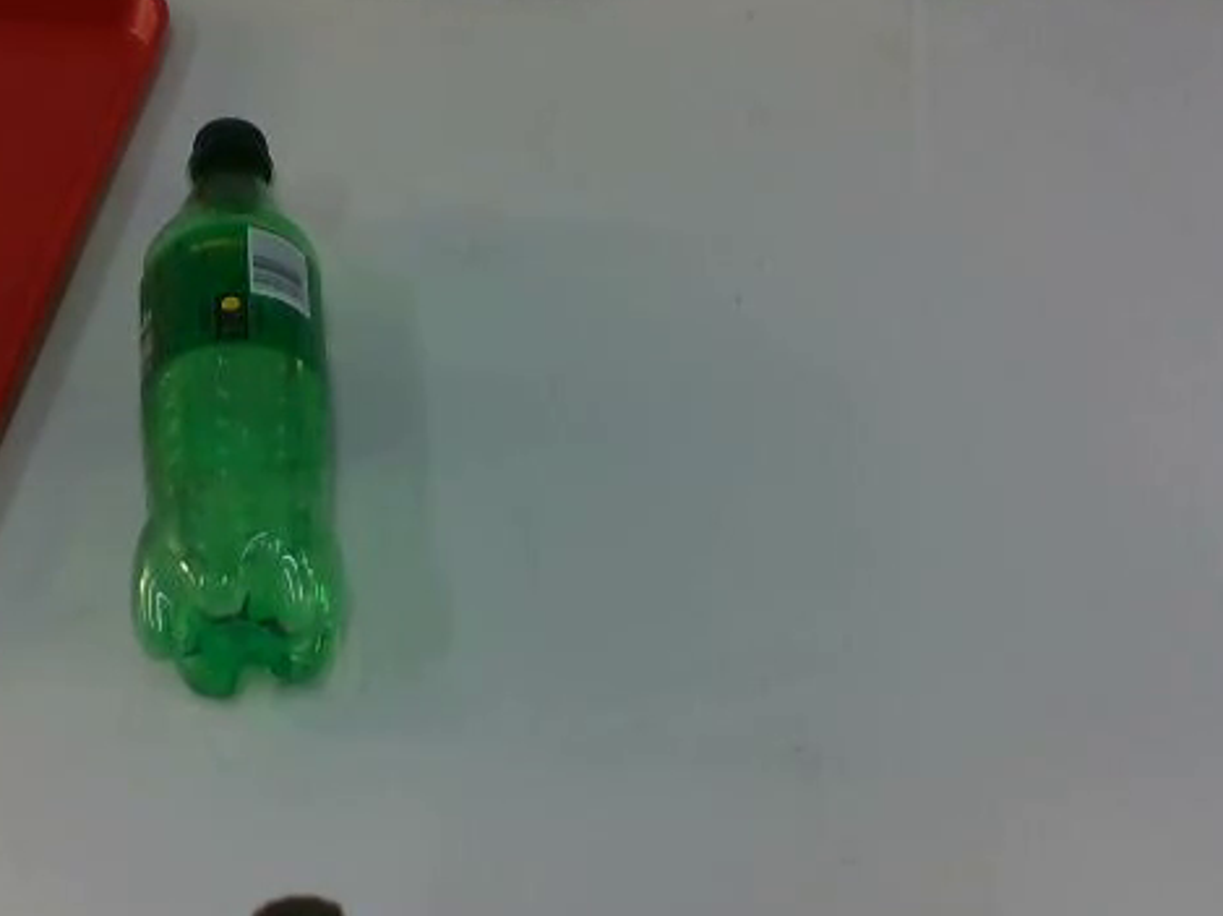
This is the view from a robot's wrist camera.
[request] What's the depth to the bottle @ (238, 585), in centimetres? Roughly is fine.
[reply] 46 centimeters
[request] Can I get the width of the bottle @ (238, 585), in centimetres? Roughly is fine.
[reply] 6 centimeters
